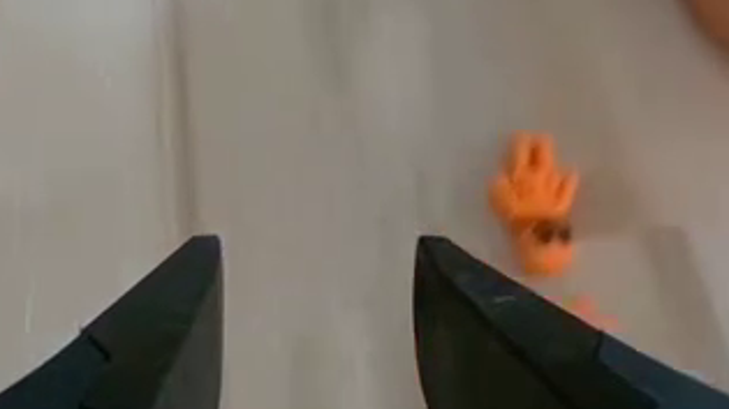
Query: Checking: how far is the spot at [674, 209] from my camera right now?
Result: ~0.199m
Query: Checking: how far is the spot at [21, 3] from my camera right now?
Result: ~0.209m
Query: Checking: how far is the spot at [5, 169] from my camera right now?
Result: ~0.187m
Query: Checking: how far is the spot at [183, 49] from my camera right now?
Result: ~0.207m
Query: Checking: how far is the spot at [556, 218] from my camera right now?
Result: ~0.184m
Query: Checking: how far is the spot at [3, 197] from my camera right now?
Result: ~0.184m
